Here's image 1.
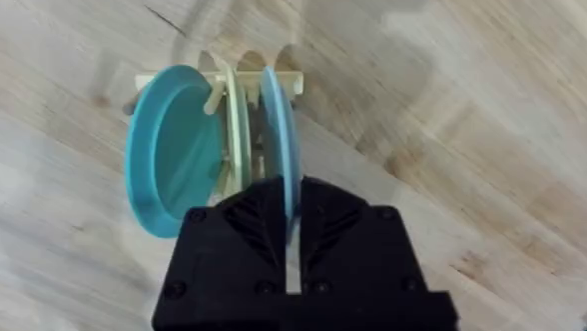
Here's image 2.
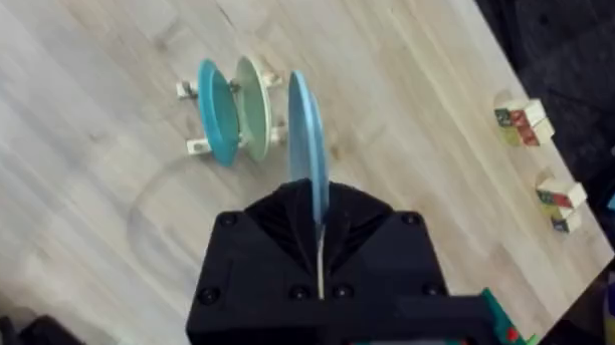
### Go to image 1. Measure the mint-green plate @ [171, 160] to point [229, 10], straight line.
12.1 cm

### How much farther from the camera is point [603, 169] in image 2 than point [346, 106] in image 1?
152.3 cm

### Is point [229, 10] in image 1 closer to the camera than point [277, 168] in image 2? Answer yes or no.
yes

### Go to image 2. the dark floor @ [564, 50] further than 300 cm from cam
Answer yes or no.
no

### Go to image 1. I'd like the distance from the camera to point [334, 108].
30.5 cm

